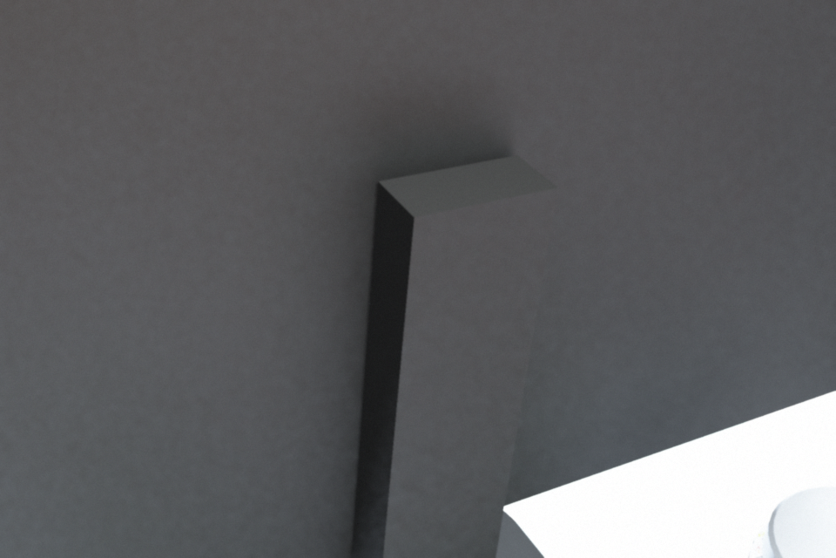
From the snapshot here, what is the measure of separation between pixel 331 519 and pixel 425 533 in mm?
39

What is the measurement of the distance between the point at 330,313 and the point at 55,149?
0.118 metres

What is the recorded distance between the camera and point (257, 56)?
33.3 centimetres

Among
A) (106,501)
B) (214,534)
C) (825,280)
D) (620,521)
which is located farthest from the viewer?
(620,521)

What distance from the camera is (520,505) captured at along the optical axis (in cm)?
65.4

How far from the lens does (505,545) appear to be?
0.613 m

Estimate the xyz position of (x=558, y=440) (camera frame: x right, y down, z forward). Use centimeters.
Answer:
(6.2, 7.1, 50.4)

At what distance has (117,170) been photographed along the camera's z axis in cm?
33.0

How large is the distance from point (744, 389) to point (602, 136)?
0.196 m

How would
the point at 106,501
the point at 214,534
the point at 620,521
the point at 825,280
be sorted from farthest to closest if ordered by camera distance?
the point at 620,521, the point at 825,280, the point at 214,534, the point at 106,501

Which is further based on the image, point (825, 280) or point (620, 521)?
point (620, 521)

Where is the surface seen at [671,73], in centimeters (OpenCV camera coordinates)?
(9.3, -7.5, 41.9)

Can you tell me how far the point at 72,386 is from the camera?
1.186 ft

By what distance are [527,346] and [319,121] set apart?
0.120 meters

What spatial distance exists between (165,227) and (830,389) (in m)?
0.391

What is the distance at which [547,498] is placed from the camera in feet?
2.166

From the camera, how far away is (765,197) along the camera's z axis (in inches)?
19.10

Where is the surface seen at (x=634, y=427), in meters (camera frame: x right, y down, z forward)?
(0.100, 0.068, 0.527)

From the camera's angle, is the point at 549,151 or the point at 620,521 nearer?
the point at 549,151

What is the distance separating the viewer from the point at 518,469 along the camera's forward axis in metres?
0.500

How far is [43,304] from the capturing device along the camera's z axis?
1.118ft

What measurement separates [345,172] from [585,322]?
0.478ft
